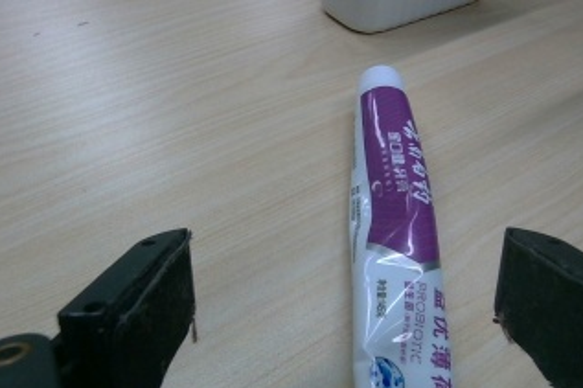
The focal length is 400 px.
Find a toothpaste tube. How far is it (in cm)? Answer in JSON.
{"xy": [401, 361], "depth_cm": 12.9}
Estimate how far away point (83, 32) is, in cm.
29.9
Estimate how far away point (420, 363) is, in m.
0.131
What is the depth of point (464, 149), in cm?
22.8
